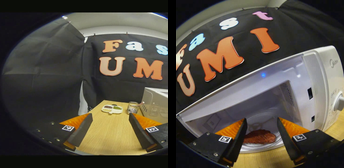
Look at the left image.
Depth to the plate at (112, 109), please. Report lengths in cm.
55.2
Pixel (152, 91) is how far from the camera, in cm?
31.3
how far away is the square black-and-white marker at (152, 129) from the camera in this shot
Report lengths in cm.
4.4
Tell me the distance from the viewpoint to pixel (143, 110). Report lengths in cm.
40.6
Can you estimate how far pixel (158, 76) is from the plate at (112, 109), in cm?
69.0
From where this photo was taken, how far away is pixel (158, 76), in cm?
51.7
